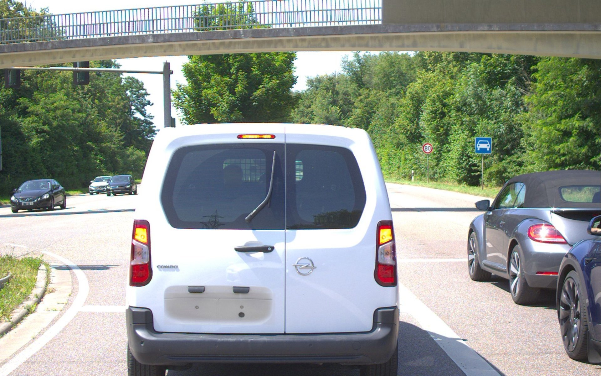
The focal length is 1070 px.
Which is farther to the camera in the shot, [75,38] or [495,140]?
[495,140]

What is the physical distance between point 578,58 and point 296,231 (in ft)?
124

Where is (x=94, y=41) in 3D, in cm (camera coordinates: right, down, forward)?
(-742, -515, 3908)

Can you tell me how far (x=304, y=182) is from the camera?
22.0 ft

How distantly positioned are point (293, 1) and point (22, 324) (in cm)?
2795

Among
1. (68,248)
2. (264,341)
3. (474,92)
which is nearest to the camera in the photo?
(264,341)

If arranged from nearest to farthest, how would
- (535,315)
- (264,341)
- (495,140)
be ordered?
(264,341) < (535,315) < (495,140)

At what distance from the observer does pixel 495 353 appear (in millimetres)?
8762

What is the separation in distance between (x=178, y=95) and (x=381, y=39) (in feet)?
29.8

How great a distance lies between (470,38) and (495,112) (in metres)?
22.4

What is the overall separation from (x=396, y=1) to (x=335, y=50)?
11.7ft

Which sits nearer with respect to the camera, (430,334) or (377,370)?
(377,370)

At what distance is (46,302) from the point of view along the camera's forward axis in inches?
471

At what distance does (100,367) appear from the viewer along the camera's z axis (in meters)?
8.07

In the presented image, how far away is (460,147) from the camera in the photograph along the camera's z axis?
6936 centimetres

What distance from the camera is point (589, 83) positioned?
148 ft

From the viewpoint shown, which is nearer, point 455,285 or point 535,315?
point 535,315

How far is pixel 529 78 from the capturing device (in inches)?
2264

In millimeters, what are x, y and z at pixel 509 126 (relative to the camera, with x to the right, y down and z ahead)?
(11140, -3037, 56725)

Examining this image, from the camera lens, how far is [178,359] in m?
6.53

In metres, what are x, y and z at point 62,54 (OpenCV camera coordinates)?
(-8.92, -4.85, 40.57)

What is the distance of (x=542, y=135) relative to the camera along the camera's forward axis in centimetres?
4784

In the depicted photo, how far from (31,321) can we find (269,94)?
37.6 m
